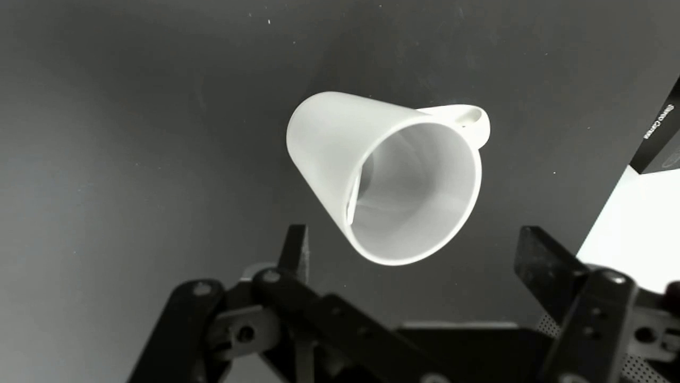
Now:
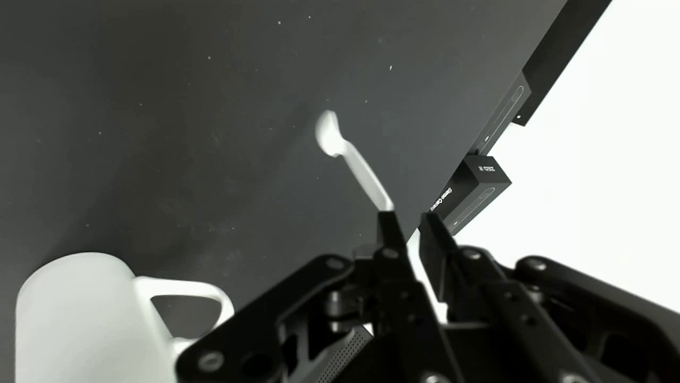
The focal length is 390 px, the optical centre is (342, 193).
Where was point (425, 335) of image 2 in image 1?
on the gripper
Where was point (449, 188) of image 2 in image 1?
[669, 105]
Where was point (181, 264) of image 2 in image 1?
hidden
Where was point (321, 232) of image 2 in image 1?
[550, 120]
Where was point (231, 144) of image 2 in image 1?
[471, 16]
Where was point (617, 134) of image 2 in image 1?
out of view
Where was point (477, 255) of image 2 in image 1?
on the gripper
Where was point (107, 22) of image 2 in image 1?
out of view
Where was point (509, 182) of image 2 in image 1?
out of view
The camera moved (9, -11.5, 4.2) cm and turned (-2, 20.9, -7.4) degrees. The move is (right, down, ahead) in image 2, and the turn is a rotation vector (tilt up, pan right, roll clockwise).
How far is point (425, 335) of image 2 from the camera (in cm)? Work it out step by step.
Same point in image 1: it moves with the camera, so can't triangulate
Depth by eye ~ 8.3 cm
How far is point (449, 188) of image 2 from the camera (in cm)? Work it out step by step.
Same point in image 1: (669, 105)
Lens distortion: small
With the camera's turn undone = (669, 105) rotated by (2, -20.9, 7.4) degrees = (485, 136)
Parallax in y = 136 - 188 = -52 px
Pixels from centre = 136 - 193 = -57 px
Depth = (focal length * move down - pixels from centre * move ahead) / parallax = (390 * (-11.5) - (-57) * 4.2) / (-52) = (-4485 - (-239.4)) / (-52) = -4245.6 / (-52) = 81.6 cm
